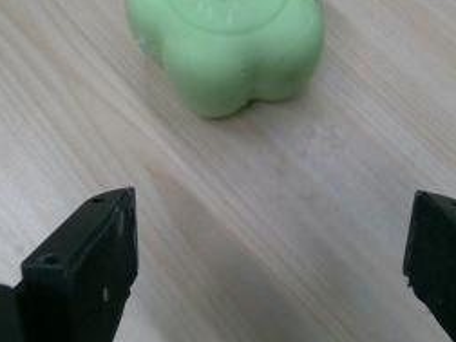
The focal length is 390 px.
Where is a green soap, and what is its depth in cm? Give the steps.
Position in the image: (227, 22)
Endpoints: (138, 41), (321, 41)
Span in pixels = 321 - 138 = 183 px
Physical span ~ 5.8 cm
Distance = focal length * physical span / span in pixels = 390 * 5.8 / 183 = 12.4 cm
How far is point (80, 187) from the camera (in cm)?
13.8
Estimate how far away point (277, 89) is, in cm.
13.0
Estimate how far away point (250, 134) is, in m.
0.143
